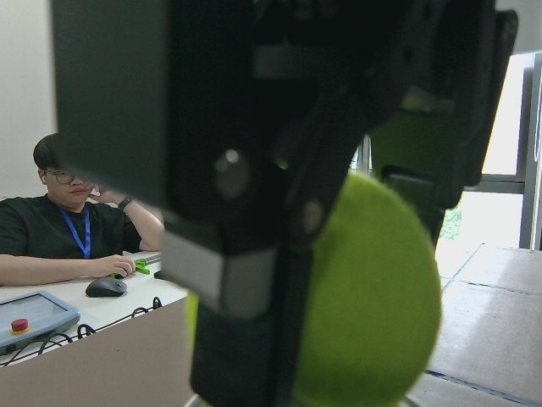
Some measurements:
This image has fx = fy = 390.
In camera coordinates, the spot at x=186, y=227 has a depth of 7.7 centimetres.
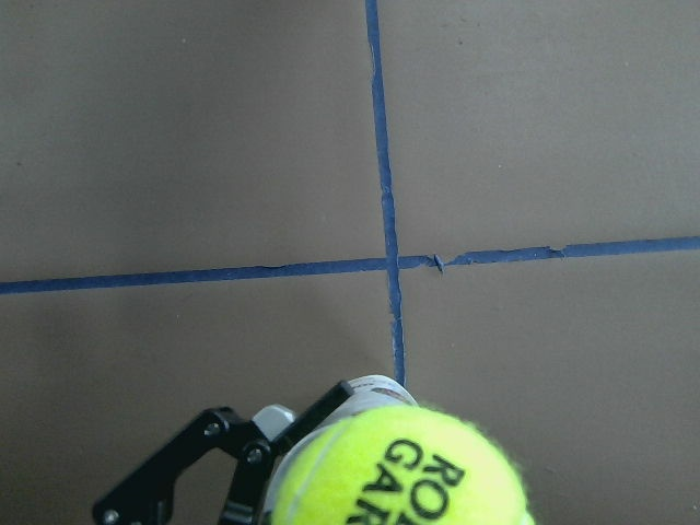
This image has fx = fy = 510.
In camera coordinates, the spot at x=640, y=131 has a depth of 40.5 centimetres.
